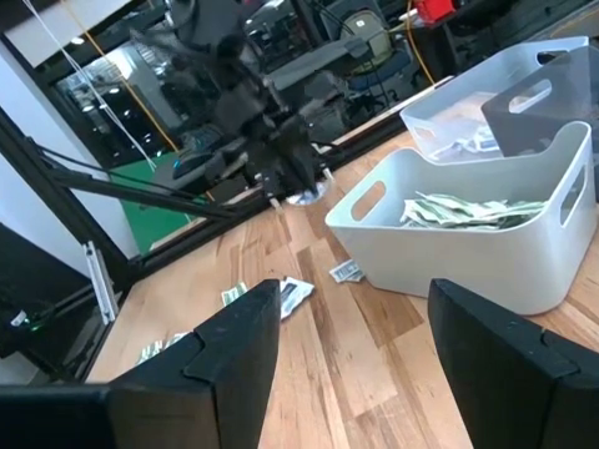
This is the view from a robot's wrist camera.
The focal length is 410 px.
(1) Does the point at (127,192) appear deeper in the image than the point at (474,105)? Write 1 for yes and 0 for no.
Solution: 1
(2) The point at (473,105) is how far from the point at (429,70) in metres? No need to be exact. Number only.
Solution: 2.79
(3) Estimate, in the real 3D scene, the distance from the point at (127,192) to the point at (222,293). (in metres) No need to be exact. Number only.
Solution: 0.29
(4) I'd like to know how much farther the point at (115,151) is than the point at (429,70) from where the camera is. (in metres) No need to be exact. Number only.
Solution: 0.52
(5) closest to cam between the point at (411,248) and the point at (473,105)?
Solution: point at (411,248)
(6) Please tell me the depth of the point at (222,293) as seen from the camera. (in metres) No need to be exact. Number only.
Solution: 0.55
